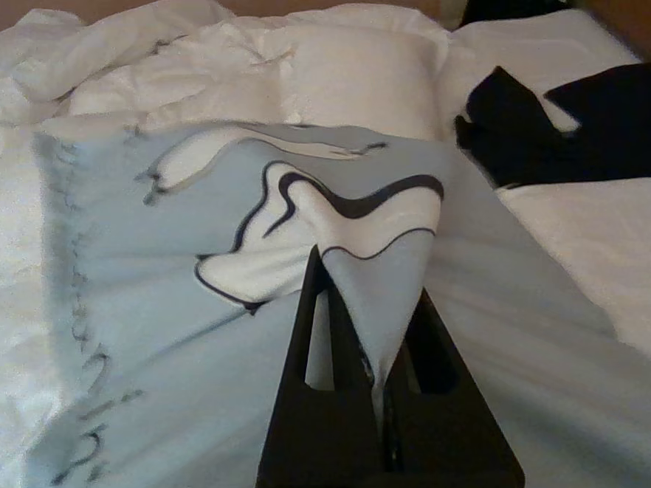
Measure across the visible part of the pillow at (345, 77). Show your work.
True size ~ 35.1 cm
Edge pixels: (280, 69), (432, 88)
Size in pixels = sqrt((432 - 280)**2 + (88 - 69)**2) = 153 px
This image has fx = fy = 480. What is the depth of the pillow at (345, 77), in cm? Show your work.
Distance = focal length * true size / size in pixels = 480 * 35.1 / 153 = 110.1 cm
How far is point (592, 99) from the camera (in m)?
1.039
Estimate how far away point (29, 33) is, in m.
1.276
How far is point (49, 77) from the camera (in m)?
1.143
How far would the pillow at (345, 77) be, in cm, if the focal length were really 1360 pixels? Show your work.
Distance = focal length * true size / size in pixels = 1360 * 35.1 / 153 = 312.0 cm
